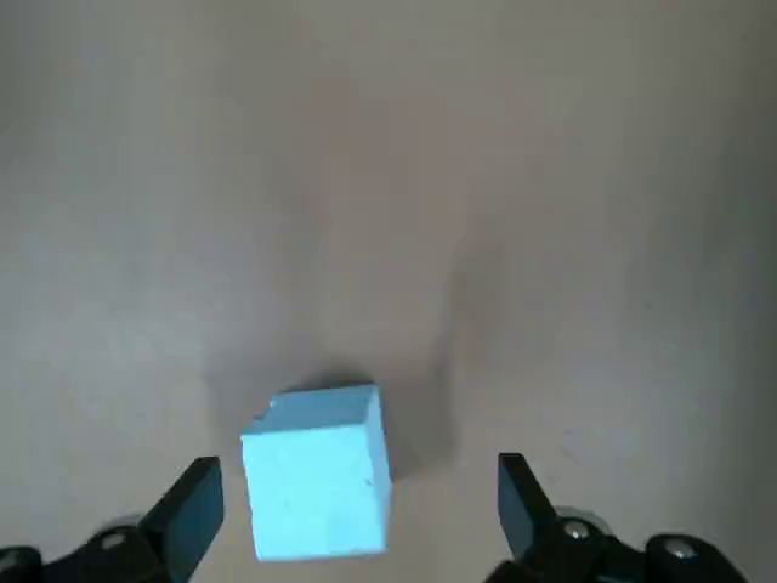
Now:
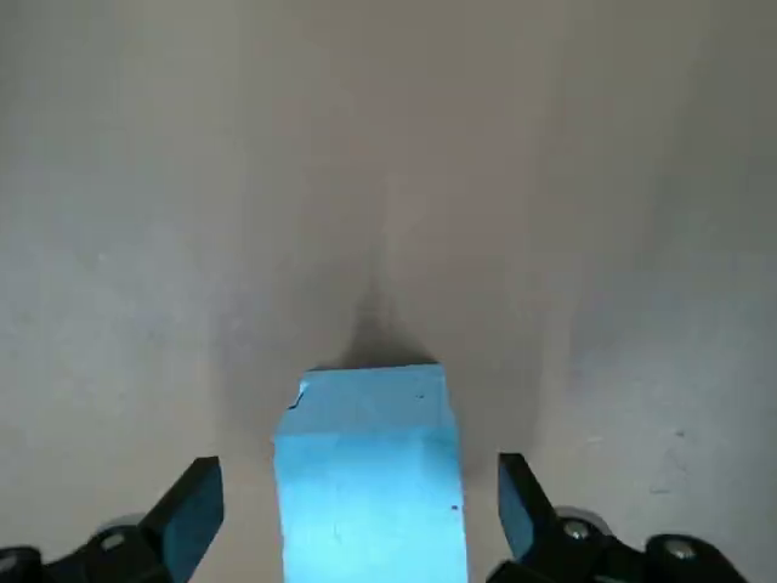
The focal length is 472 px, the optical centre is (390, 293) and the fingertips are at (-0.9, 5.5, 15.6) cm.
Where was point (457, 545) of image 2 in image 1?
[371, 511]
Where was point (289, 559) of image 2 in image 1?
[255, 527]
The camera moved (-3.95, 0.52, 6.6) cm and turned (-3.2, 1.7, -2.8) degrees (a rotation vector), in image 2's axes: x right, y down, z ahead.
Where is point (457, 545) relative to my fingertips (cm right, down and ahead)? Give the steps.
Same point in image 1: (371, 511)
Lens distortion: small
Without the rotation = (371, 511) rotated by (3.2, -1.7, 2.8) degrees = (348, 479)
Parallax in x = 348 - 457 = -109 px
Pixels from centre = 348 - 390 = -42 px
Depth = (focal length * move right - pixels from centre * move ahead) / parallax = (472 * (-3.95) - (-42) * 6.6) / (-109) = (-1864.4 - (-277.2)) / (-109) = -1587.2 / (-109) = 14.6 cm
Right of the camera = (x - centre x) * depth / focal length = (457 - 390) * 14.6 / 472 = 2.1 cm
Down from the camera = (y - centre y) * depth / focal length = (545 - 293) * 14.6 / 472 = 7.8 cm
Offset = (right, down, depth) - fingertips = (2.1, 7.8, 14.6) - (-0.9, 5.5, 15.6) = (3.0, 2.3, -1.0) cm
Would closing now pinch that exact spot? no
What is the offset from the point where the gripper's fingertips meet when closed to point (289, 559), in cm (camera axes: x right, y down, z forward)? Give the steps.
Same point in image 1: (255, 527)
Lens distortion: small
Without the rotation = (255, 527) rotated by (3.2, -1.7, 2.8) degrees = (233, 490)
Parallax in y = 490 - 559 = -69 px
Pixels from centre = 490 - 293 = 197 px
Depth = (focal length * move down - pixels from centre * move ahead) / parallax = (472 * 0.52 - 197 * 6.6) / (-69) = (245.44 - 1300.2) / (-69) = -1054.76 / (-69) = 15.3 cm
Right of the camera = (x - centre x) * depth / focal length = (289 - 390) * 15.3 / 472 = -3.3 cm
Down from the camera = (y - centre y) * depth / focal length = (559 - 293) * 15.3 / 472 = 8.6 cm
Offset = (right, down, depth) - fingertips = (-3.3, 8.6, 15.3) - (-0.9, 5.5, 15.6) = (-2.4, 3.1, -0.3) cm
Would closing now pinch that exact spot? no
